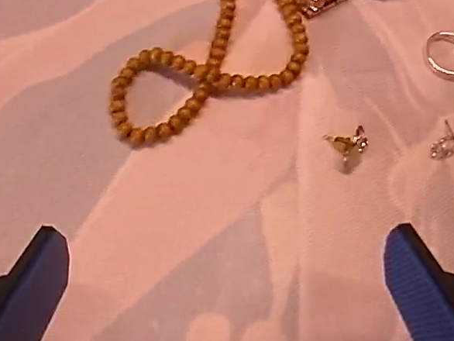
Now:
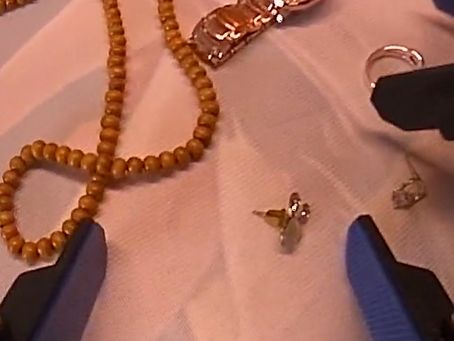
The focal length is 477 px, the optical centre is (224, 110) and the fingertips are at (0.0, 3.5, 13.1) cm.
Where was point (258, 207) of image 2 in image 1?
[329, 133]
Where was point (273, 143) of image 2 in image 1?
[347, 87]
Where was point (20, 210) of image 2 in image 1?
[130, 102]
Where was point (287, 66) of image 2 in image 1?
[365, 29]
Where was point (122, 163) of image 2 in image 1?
[227, 77]
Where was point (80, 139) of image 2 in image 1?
[192, 52]
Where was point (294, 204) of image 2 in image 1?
[357, 135]
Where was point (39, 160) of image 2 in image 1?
[154, 64]
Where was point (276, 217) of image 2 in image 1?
[342, 143]
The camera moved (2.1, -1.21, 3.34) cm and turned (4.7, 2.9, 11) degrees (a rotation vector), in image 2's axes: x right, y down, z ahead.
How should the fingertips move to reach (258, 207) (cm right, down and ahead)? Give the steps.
In image 1: (329, 133)
Lens distortion: small
Without the rotation = (329, 133) rotated by (-4.7, -2.9, -11) degrees = (311, 154)
Disparity in x = 311 − 258 = 53 px
Pixels from centre = 311 − 224 = 87 px
Depth = (focal length × move right − pixels from centre × move ahead) / disparity = (477 × 2.1 − 87 × 3.34) / 53 = (1001.7 − 290.58) / 53 = 711.12 / 53 = 13.4 cm
Right of the camera = (x − centre x) × depth / focal length = (258 − 224) × 13.4 / 477 = 1.0 cm
Down from the camera = (y − centre y) × depth / focal length = (207 − 110) × 13.4 / 477 = 2.7 cm
From the fingertips = (right, down, depth) − fingertips = (1.0, 2.7, 13.4) − (0.0, 3.5, 13.1) = (1.0, -0.8, 0.3) cm
Would closing now pinch that exact spot? maybe
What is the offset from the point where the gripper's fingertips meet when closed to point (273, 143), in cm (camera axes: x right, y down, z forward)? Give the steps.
In image 1: (347, 87)
Lens distortion: small
Without the rotation = (347, 87) rotated by (-4.7, -2.9, -11) degrees = (319, 106)
Disparity in x = 319 − 273 = 46 px
Pixels from centre = 319 − 224 = 95 px
Depth = (focal length × move right − pixels from centre × move ahead) / disparity = (477 × 2.1 − 95 × 3.34) / 46 = (1001.7 − 317.3) / 46 = 684.4 / 46 = 14.9 cm
Right of the camera = (x − centre x) × depth / focal length = (273 − 224) × 14.9 / 477 = 1.5 cm
Down from the camera = (y − centre y) × depth / focal length = (143 − 110) × 14.9 / 477 = 1.0 cm
From the fingertips = (right, down, depth) − fingertips = (1.5, 1.0, 14.9) − (0.0, 3.5, 13.1) = (1.5, -2.5, 1.8) cm
Would closing now pinch that exact spot? no
